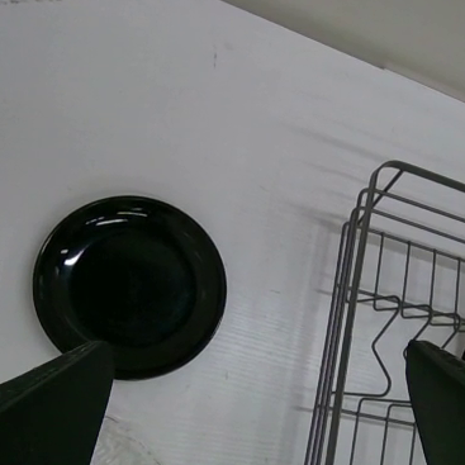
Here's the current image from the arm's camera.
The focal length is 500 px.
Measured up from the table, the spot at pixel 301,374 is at 0 millimeters.
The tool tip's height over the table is 277 millimeters.
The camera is 421 millimeters above the table.
